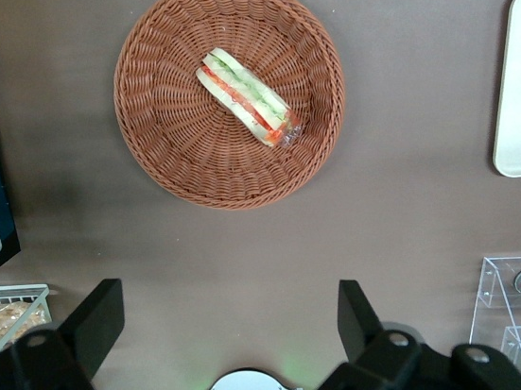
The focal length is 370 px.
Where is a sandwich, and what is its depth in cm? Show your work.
Position in the image: (247, 97)
Endpoints: (233, 114), (263, 84)
Apparent size = √((263 - 233)² + (114 - 84)²) = 42 px
True size ≈ 4.9 cm
Distance from the camera = focal length · true size / apparent size = 370 · 4.9 / 42 = 43.2 cm
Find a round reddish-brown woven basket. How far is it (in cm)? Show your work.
Position in the image: (164, 154)
Endpoints: (113, 93), (343, 93)
Apparent size = 343 - 113 = 230 px
True size ≈ 29.1 cm
Distance from the camera = focal length · true size / apparent size = 370 · 29.1 / 230 = 46.8 cm
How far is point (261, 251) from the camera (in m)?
0.599
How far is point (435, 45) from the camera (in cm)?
49.6
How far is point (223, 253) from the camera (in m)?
0.600
